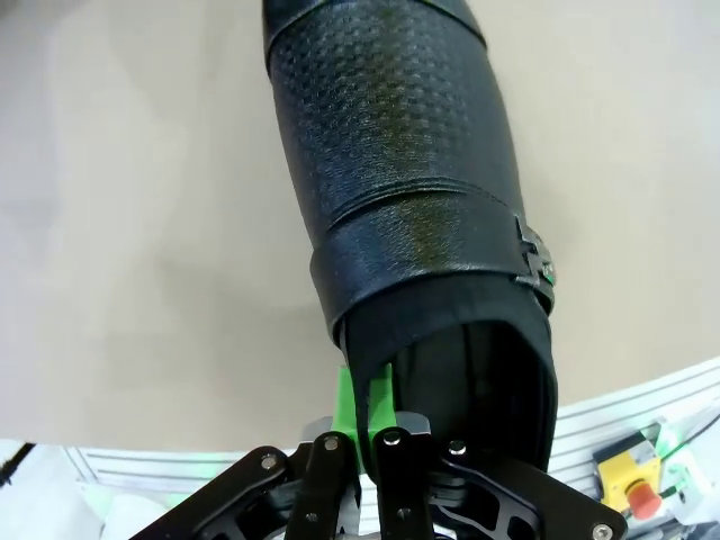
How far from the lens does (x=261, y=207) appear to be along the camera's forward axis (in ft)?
0.61

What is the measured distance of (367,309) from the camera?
0.354ft

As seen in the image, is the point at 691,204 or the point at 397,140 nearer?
the point at 397,140

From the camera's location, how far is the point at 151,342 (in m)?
0.21

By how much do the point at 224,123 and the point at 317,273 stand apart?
0.322 ft

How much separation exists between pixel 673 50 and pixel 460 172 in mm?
169

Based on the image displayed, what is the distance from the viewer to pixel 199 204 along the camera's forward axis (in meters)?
0.18

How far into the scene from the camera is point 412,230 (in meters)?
0.11

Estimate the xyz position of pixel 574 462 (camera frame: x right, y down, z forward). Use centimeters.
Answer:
(26.1, 23.1, 42.3)

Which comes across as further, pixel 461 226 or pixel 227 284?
pixel 227 284

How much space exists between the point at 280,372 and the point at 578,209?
0.587ft

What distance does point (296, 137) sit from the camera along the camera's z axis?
12.8cm

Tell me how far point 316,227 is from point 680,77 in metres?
0.21

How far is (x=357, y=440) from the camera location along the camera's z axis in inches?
4.68

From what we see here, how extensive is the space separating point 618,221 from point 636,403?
0.33 m

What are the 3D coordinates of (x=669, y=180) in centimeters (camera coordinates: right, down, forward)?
(16.7, -5.2, 17.5)

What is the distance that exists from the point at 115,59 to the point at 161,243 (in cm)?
10.1

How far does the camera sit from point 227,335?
210 mm

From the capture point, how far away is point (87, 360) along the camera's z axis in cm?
21.9

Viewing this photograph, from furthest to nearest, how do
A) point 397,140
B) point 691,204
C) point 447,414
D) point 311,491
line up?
point 691,204 > point 447,414 > point 397,140 > point 311,491

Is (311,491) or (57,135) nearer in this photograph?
(311,491)

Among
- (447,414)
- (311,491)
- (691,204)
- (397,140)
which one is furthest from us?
(691,204)

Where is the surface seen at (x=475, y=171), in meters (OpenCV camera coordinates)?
(0.034, -0.031, 0.117)
